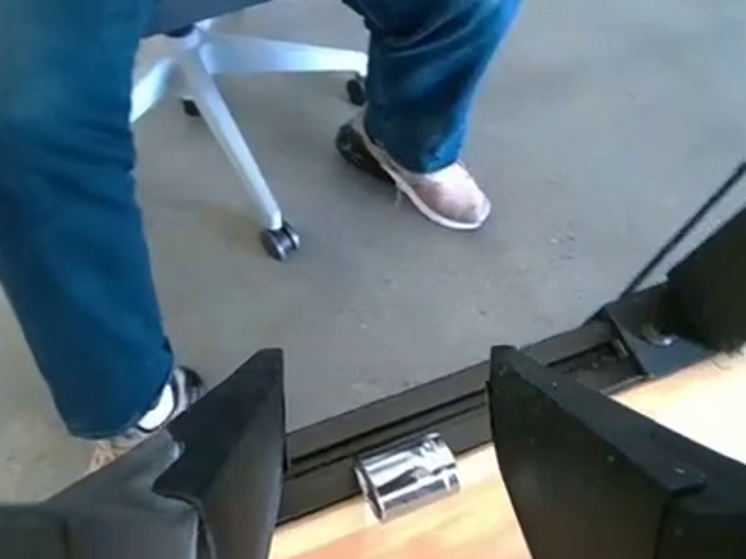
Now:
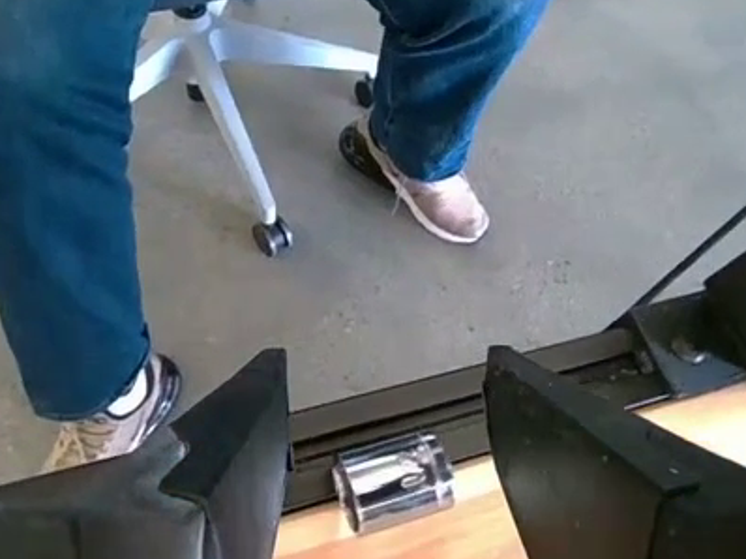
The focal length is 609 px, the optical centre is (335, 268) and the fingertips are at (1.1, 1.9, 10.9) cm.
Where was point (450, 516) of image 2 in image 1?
[458, 499]
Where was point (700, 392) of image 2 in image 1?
[669, 372]
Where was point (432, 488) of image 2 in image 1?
[439, 477]
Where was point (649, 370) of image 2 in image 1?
[625, 355]
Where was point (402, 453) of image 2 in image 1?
[412, 449]
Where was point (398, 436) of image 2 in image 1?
[410, 435]
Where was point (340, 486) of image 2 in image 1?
[362, 482]
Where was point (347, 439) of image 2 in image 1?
[367, 441]
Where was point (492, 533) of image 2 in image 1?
[494, 509]
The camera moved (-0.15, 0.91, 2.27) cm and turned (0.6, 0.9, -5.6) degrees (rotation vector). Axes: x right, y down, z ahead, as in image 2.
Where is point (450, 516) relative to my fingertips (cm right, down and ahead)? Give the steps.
In image 1: (458, 499)
Lens distortion: small
Without the rotation = (458, 499) rotated by (-0.6, -0.9, 5.6) degrees = (425, 516)
Shift in x = 425 - 450 = -25 px
Pixels from centre = 425 - 335 = 90 px
Depth = (focal length * move right - pixels from centre * move ahead) / shift = (609 * (-0.15) - 90 * 2.27) / (-25) = (-91.35 - 204.3) / (-25) = -295.65 / (-25) = 11.8 cm
Right of the camera = (x - centre x) * depth / focal length = (450 - 335) * 11.8 / 609 = 2.2 cm
Down from the camera = (y - centre y) * depth / focal length = (516 - 268) * 11.8 / 609 = 4.8 cm
From the fingertips = (right, down, depth) - fingertips = (2.2, 4.8, 11.8) - (1.1, 1.9, 10.9) = (1.1, 2.9, 0.9) cm
If I closed now, would that point be between the fingertips? no
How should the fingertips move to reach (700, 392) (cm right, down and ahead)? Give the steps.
In image 1: (669, 372)
Lens distortion: small
Without the rotation = (669, 372) rotated by (-0.6, -0.9, 5.6) degrees = (645, 409)
Shift in x = 645 - 700 = -55 px
Pixels from centre = 645 - 335 = 310 px
Depth = (focal length * move right - pixels from centre * move ahead) / shift = (609 * (-0.15) - 310 * 2.27) / (-55) = (-91.35 - 703.7) / (-55) = -795.05 / (-55) = 14.5 cm
Right of the camera = (x - centre x) * depth / focal length = (700 - 335) * 14.5 / 609 = 8.7 cm
Down from the camera = (y - centre y) * depth / focal length = (392 - 268) * 14.5 / 609 = 3.0 cm
From the fingertips = (right, down, depth) - fingertips = (8.7, 3.0, 14.5) - (1.1, 1.9, 10.9) = (7.6, 1.1, 3.6) cm
If I closed now, would that point be between the fingertips? no
